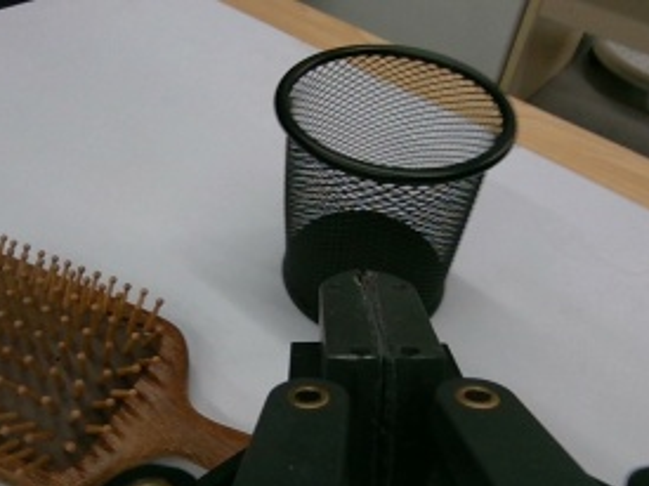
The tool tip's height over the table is 0.107m.
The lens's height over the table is 0.198m.
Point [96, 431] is 0.017m above the table.
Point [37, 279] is 0.021m above the table.
